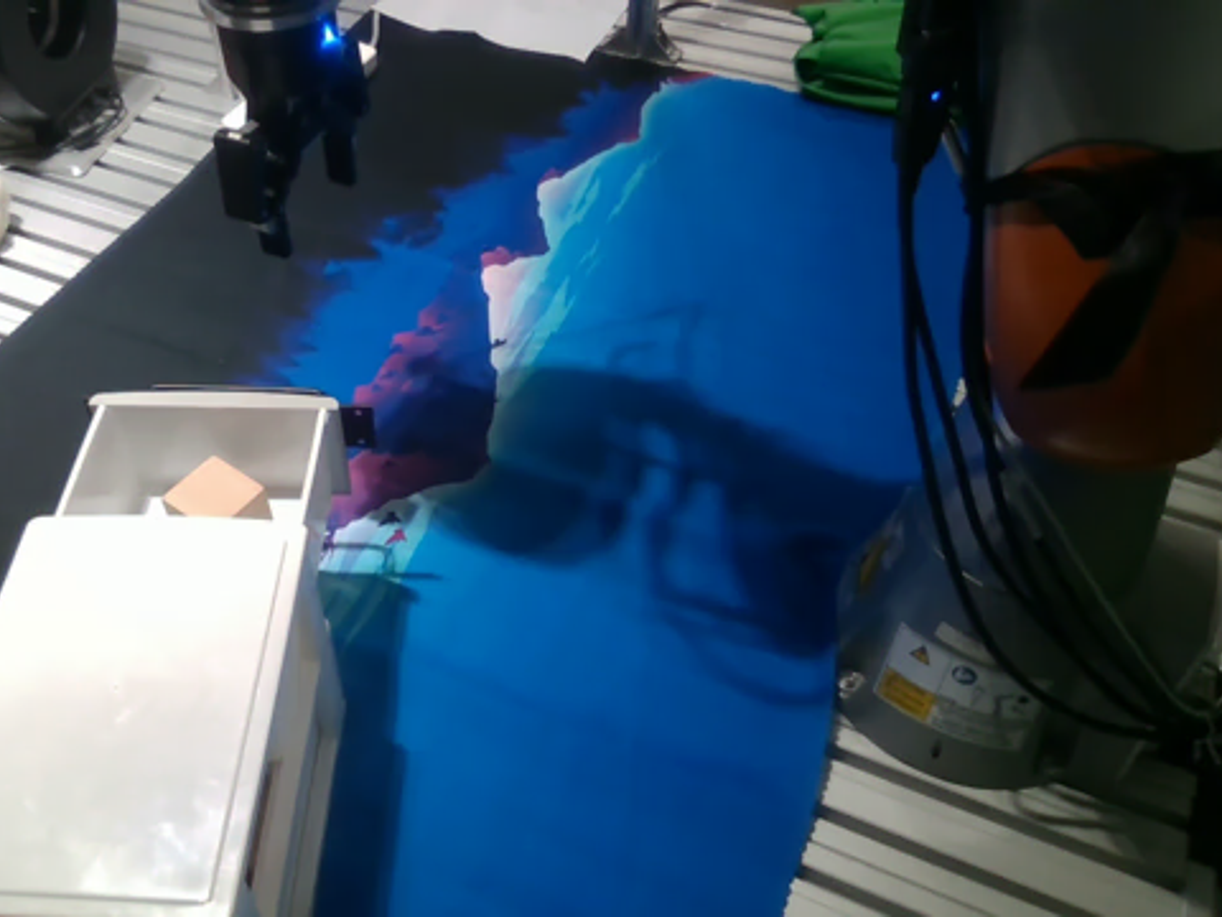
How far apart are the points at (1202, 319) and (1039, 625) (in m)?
0.246
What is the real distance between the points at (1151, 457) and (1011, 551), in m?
0.169
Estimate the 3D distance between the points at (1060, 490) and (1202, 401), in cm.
7.3
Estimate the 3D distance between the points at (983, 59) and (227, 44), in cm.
42.9
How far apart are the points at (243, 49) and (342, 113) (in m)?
0.104
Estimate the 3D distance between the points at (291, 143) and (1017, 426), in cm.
46.5
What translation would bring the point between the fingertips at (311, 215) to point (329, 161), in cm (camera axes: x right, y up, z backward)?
1.1, 4.2, -1.6
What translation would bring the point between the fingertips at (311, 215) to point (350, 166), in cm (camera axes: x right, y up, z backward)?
2.6, 3.7, -1.0
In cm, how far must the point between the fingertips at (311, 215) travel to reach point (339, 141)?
5.6
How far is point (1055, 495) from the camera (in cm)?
53.7
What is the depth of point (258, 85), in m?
0.718
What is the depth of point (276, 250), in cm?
79.2
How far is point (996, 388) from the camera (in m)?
0.528
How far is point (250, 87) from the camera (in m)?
0.722
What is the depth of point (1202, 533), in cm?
65.3
